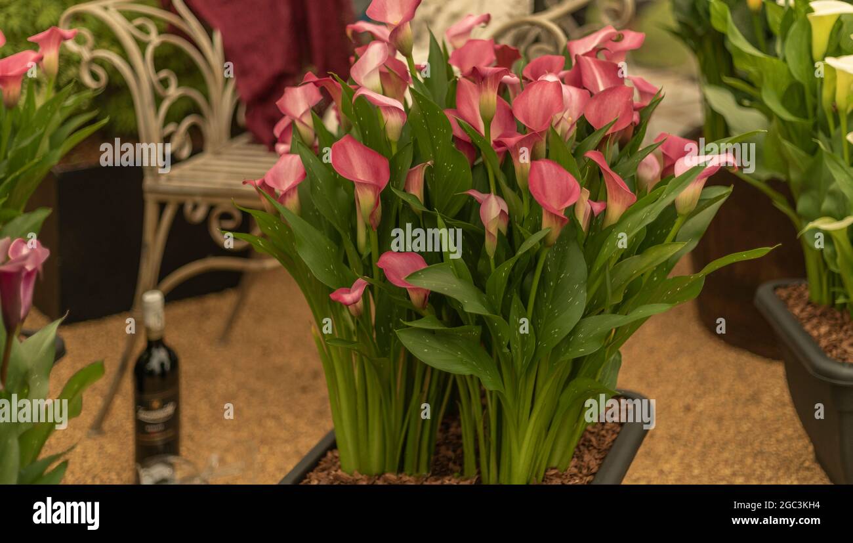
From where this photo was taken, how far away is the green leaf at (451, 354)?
1761 millimetres

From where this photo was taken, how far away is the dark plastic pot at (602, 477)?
1853 millimetres

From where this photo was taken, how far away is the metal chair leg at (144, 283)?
2866 millimetres

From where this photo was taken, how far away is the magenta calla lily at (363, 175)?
1707 millimetres

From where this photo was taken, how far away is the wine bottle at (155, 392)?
2535 millimetres

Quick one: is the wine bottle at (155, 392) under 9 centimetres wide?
Yes

